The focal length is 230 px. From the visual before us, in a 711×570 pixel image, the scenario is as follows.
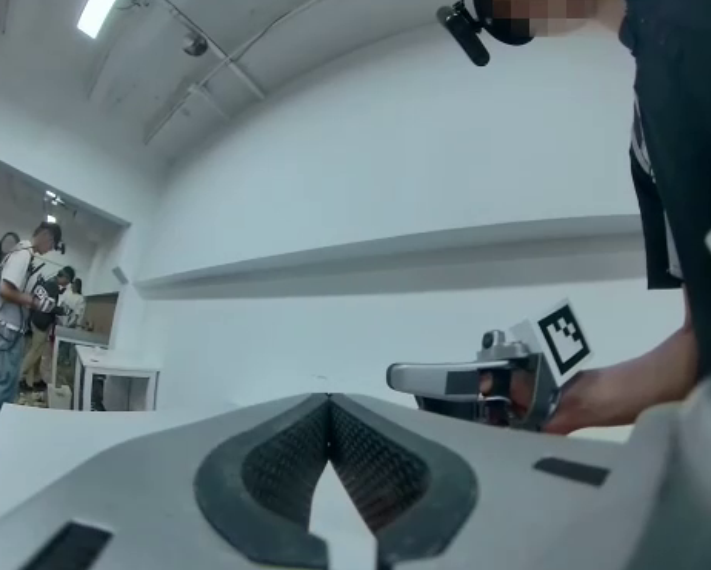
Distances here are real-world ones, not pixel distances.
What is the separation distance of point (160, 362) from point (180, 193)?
5.147ft

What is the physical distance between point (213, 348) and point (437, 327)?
123.3 centimetres

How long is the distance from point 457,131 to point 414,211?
0.408 meters

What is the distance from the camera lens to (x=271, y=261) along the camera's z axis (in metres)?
1.038

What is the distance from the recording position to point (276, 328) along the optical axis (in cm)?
106.5

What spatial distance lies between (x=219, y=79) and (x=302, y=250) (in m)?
1.939

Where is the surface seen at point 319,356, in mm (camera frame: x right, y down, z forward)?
(-147, 302, 942)

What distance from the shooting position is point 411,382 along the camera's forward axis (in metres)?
0.217

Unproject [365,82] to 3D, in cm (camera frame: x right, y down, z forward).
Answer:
(9.4, -117.9, 109.5)

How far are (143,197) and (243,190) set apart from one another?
196.4cm

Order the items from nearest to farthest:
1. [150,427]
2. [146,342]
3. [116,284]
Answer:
[150,427] → [146,342] → [116,284]

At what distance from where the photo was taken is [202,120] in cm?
175.6

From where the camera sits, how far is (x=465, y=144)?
769mm

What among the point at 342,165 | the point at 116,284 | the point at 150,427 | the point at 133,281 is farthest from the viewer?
the point at 116,284

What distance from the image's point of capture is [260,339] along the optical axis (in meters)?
1.086

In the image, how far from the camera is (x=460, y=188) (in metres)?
0.733

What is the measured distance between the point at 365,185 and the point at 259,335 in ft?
2.845

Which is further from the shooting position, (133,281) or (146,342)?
(133,281)

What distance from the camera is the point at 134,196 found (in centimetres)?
185.4

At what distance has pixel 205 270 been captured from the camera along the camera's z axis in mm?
1227

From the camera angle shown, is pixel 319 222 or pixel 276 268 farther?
pixel 276 268

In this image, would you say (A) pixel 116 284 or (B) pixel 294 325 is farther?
(A) pixel 116 284

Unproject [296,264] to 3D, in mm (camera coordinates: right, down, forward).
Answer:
(-277, -98, 1058)
